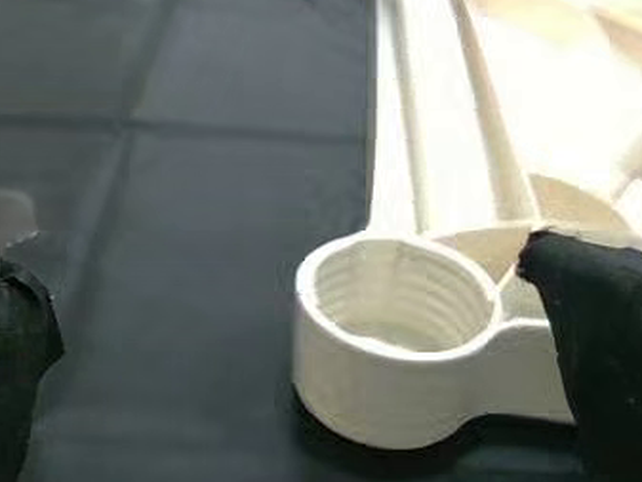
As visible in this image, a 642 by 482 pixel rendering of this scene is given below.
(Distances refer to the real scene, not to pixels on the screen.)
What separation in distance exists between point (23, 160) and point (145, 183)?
5.7 centimetres

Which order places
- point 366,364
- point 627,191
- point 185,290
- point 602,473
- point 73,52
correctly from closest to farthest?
point 602,473, point 366,364, point 185,290, point 627,191, point 73,52

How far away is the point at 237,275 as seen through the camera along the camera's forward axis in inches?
10.97

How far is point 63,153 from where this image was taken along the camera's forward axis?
341mm

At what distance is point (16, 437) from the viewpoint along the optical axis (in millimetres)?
85

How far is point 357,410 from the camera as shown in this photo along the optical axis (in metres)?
0.212

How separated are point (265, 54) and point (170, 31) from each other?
0.231 ft

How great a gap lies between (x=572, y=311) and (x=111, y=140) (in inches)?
11.54

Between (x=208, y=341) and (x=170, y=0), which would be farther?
(x=170, y=0)

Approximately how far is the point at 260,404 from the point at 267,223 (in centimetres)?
9.8

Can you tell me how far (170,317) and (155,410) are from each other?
0.135ft

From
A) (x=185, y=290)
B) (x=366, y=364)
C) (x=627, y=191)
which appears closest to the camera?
(x=366, y=364)

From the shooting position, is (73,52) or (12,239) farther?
(73,52)

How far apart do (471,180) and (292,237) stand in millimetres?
71

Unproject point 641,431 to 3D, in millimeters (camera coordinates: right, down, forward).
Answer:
(32, 19, 82)

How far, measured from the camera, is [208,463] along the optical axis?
0.683 ft

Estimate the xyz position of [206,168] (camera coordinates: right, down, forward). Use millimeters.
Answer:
(-51, -32, 342)

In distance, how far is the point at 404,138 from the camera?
0.339 m

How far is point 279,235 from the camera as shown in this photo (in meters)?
0.304

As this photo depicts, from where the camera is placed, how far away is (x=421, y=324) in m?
0.235

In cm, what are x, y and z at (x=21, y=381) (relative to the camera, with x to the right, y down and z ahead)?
(-3.4, 1.6, 8.6)

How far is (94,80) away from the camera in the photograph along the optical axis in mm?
410

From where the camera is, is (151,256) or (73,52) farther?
(73,52)
